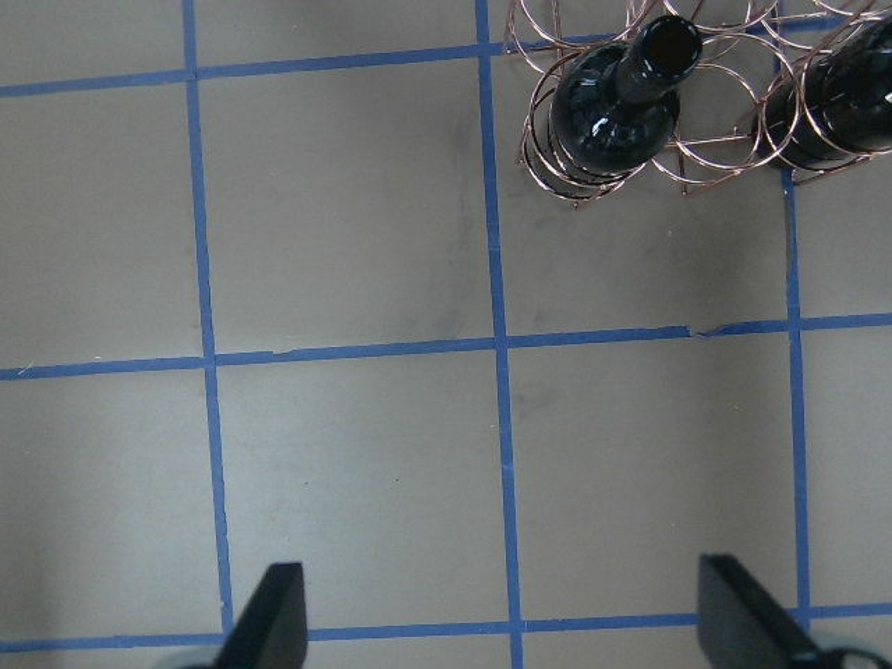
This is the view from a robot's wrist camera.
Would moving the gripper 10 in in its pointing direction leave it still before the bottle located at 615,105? No
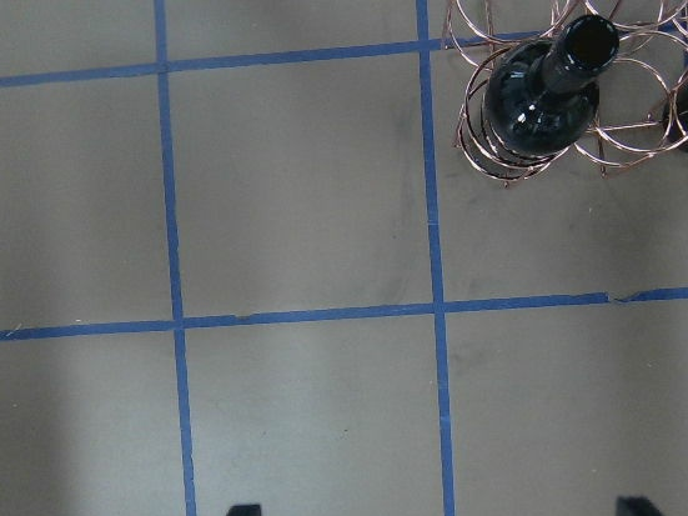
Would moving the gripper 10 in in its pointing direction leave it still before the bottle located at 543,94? No
